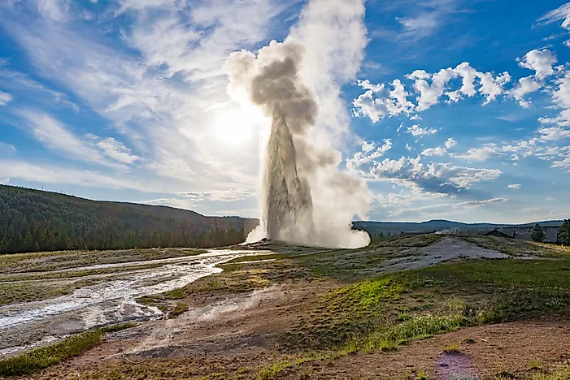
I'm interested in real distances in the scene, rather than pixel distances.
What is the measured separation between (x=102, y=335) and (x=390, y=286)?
17.1 m

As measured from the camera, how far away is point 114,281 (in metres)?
41.9

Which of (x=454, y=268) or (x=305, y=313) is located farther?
(x=454, y=268)

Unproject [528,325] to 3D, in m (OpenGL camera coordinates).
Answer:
(9.85, -5.46, -16.14)

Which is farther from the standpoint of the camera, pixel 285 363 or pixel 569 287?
pixel 569 287

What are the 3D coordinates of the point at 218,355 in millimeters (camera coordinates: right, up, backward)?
(-2783, -6906, -16688)

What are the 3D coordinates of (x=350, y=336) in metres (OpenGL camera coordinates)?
(2.90, -6.47, -17.62)

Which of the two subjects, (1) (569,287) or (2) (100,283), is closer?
(1) (569,287)

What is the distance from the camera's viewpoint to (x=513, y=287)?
22.5m

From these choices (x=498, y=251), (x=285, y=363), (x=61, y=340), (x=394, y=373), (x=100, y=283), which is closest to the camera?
(x=394, y=373)

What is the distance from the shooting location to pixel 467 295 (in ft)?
72.0

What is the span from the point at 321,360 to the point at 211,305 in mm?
16834

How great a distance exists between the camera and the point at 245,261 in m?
59.7

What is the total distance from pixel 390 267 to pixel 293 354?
2706cm

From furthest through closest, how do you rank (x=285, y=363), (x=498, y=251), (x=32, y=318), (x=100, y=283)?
(x=498, y=251) > (x=100, y=283) > (x=32, y=318) > (x=285, y=363)

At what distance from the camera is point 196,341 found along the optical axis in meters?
19.2

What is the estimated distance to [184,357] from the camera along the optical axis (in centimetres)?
1667

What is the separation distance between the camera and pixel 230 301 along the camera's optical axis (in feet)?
97.5

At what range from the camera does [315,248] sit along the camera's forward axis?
7775 centimetres

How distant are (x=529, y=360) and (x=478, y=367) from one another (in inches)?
59.5

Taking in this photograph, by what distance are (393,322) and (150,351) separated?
36.4 feet

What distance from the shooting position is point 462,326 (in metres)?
16.8

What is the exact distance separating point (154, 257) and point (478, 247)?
5153 centimetres
